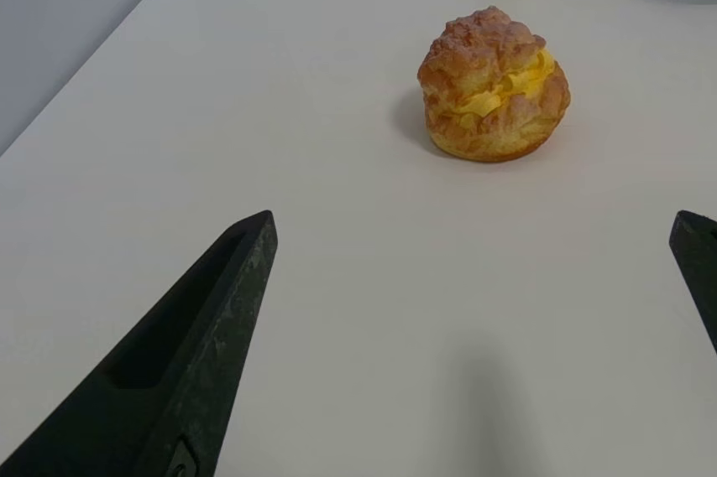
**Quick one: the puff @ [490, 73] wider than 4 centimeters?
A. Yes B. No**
A. Yes

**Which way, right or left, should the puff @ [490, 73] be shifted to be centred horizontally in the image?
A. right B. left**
B. left

